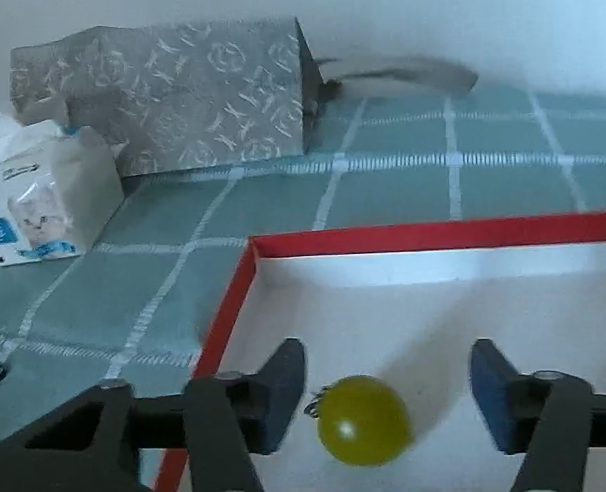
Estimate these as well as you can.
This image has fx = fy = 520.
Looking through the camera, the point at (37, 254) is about 37.6 centimetres away.
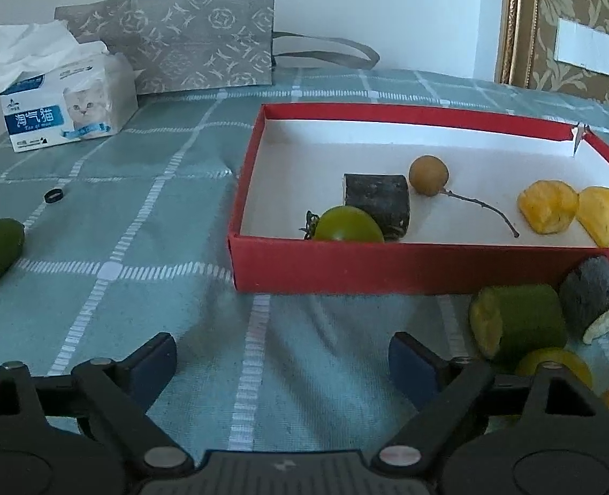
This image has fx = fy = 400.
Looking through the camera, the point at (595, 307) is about 15.3 centimetres away.
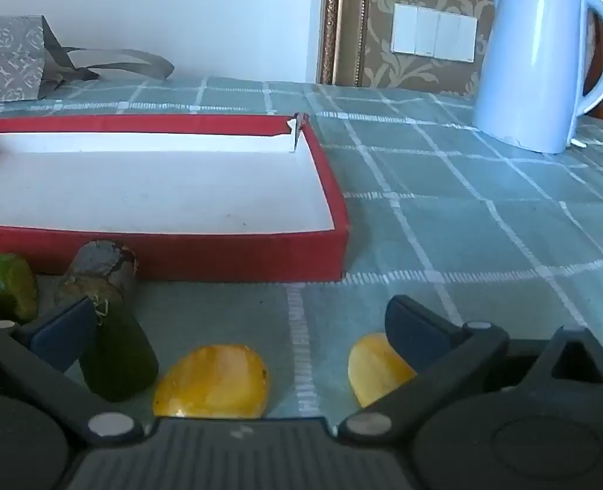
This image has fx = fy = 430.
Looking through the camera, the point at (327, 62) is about 72.7 centimetres away.
